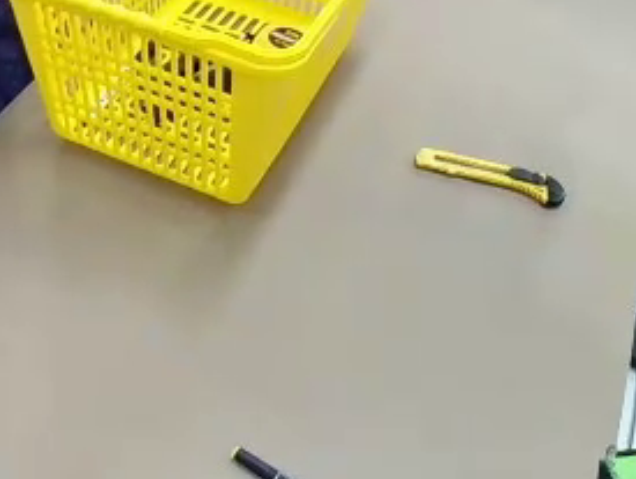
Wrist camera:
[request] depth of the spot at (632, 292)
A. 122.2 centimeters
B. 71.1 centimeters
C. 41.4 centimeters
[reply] B
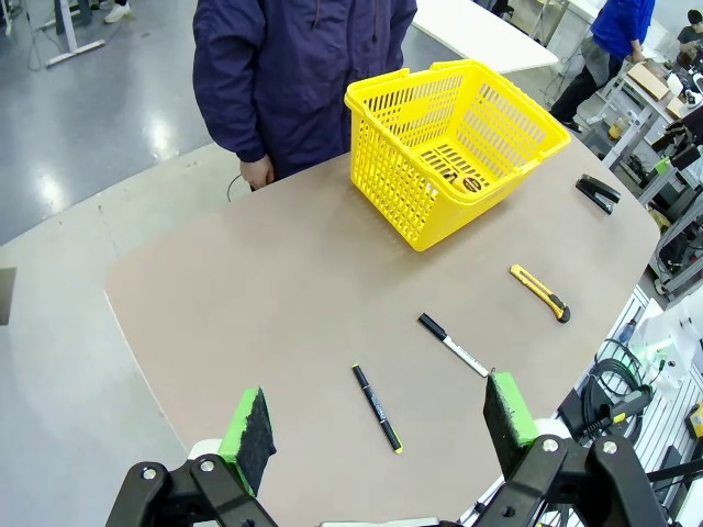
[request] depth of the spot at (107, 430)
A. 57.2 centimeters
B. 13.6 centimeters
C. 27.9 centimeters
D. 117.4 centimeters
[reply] D
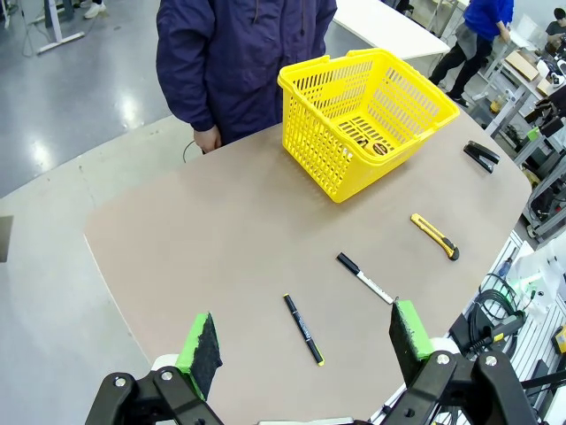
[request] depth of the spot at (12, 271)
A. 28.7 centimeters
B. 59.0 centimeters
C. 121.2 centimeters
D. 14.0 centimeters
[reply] C
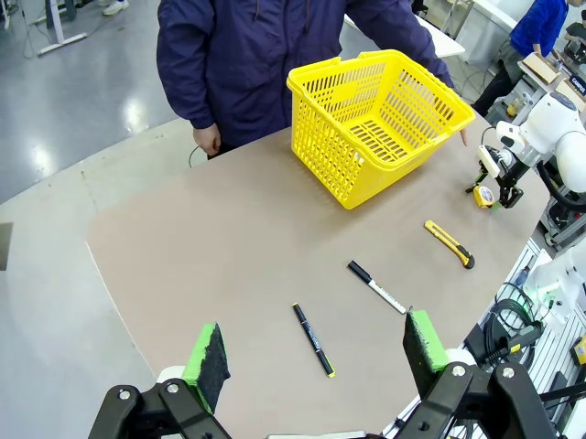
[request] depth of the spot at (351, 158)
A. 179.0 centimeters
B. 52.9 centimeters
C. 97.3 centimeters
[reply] B
